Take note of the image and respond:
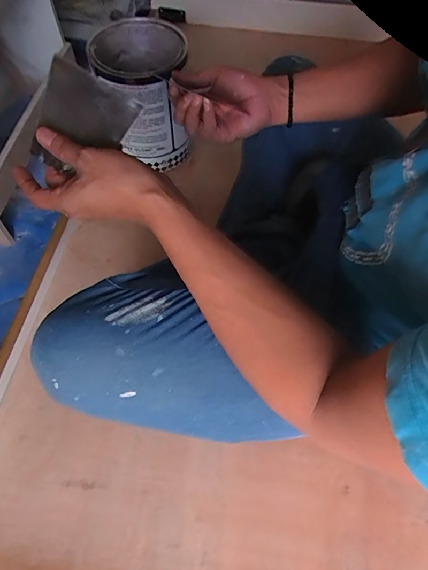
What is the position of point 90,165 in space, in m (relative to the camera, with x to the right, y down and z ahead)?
(-0.109, -0.106, 0.338)

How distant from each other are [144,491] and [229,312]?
12.53 inches

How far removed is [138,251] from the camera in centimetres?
68.0

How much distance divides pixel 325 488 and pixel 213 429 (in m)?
0.23

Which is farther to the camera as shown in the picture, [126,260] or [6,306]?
[6,306]

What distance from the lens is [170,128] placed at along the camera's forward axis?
67.4 cm

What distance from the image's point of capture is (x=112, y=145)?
36.5 cm

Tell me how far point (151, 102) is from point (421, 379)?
574mm

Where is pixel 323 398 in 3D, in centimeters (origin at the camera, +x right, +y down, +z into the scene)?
(8.3, 8.5, 28.8)

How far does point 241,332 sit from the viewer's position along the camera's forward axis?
0.32 m

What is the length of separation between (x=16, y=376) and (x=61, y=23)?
1205mm

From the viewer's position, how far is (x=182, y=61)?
60.5 centimetres

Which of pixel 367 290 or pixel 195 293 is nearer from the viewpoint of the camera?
pixel 195 293

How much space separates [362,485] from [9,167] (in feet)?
3.54

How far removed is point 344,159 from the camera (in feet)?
1.74

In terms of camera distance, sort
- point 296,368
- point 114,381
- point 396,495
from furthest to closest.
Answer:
point 396,495
point 114,381
point 296,368

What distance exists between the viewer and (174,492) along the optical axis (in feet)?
1.63

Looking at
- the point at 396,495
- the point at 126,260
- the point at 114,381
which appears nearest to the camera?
the point at 114,381

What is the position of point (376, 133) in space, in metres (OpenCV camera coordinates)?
(0.232, -0.215, 0.544)

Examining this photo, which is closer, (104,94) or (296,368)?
(296,368)

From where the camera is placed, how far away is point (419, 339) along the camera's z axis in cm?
20.9

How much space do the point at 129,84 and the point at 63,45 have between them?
2.660ft

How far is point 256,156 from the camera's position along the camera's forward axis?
0.64 meters
